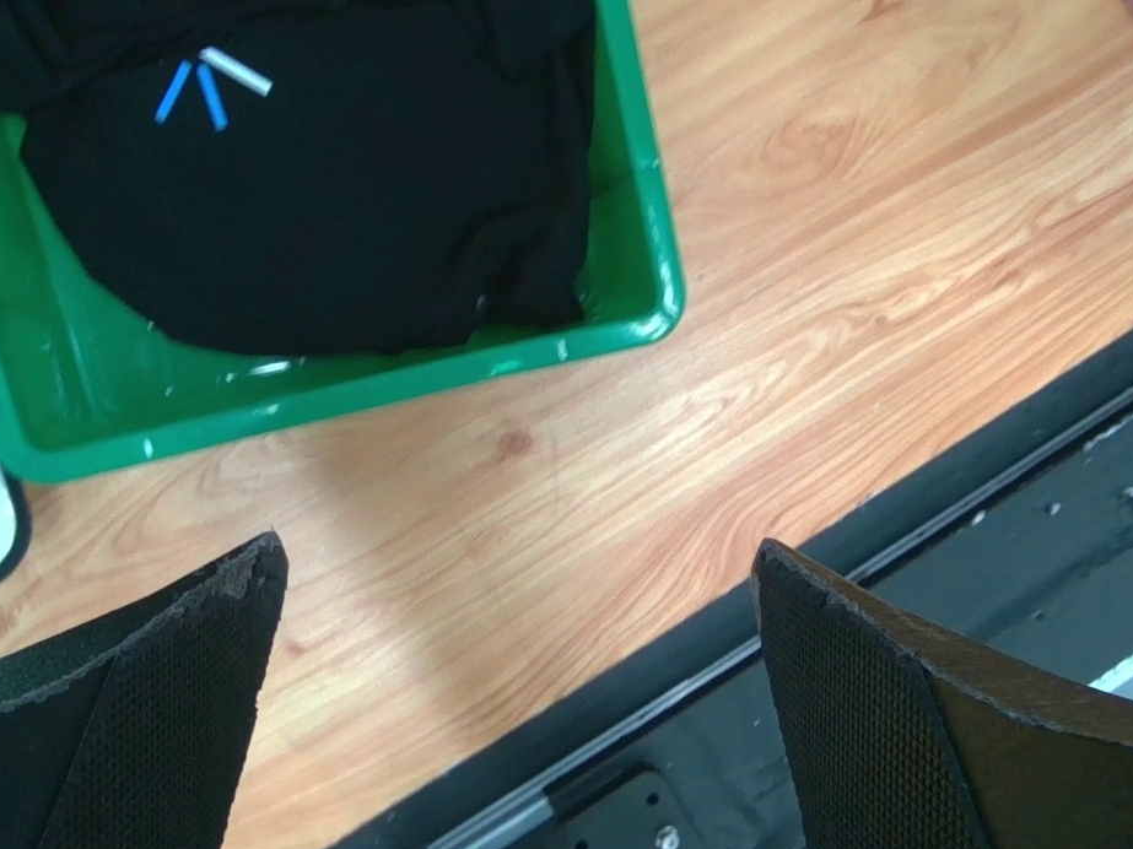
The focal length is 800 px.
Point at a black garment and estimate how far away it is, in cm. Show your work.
Position in the image: (349, 225)
Edge pixels: (32, 177), (587, 177)
Size in the image = 587 - 32 = 555 px
Real size ≈ 20.5 cm
Distance = focal length * real size / size in the image = 800 * 20.5 / 555 = 29.5 cm
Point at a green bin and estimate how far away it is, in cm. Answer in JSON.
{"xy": [103, 396], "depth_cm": 31.8}
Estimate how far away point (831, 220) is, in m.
0.370
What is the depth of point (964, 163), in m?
0.378
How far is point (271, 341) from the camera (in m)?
0.315
